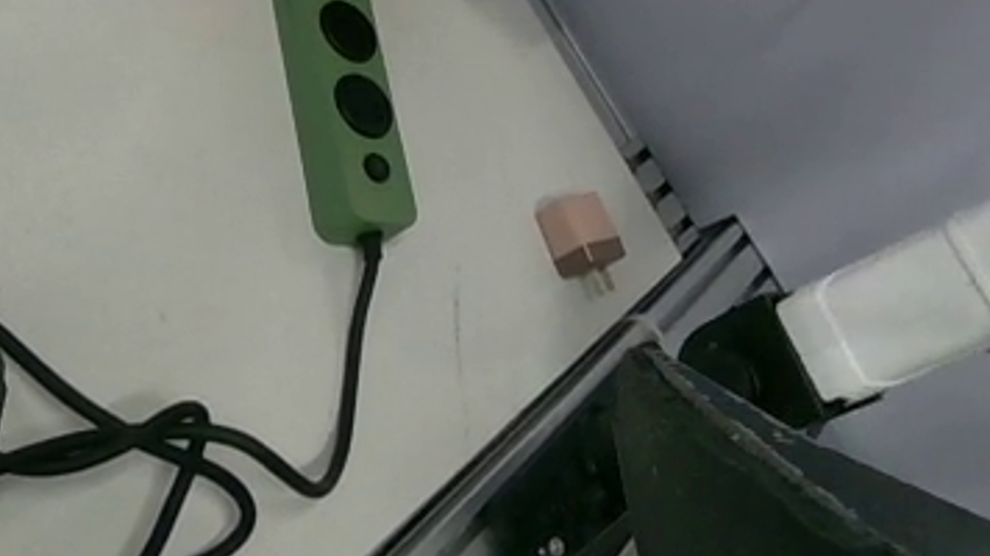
Input: Is the pink plug at (579, 234) narrow enough to fit between gripper fingers that open to 30 mm?
Output: no
Input: The strip at (340, 65) is the destination. Which way should the pink plug at (579, 234) be pushed: left or right?
Output: left
Input: Quick one: in the image, is the pink plug at (579, 234) down or up from the strip at (340, 65)?
Output: down
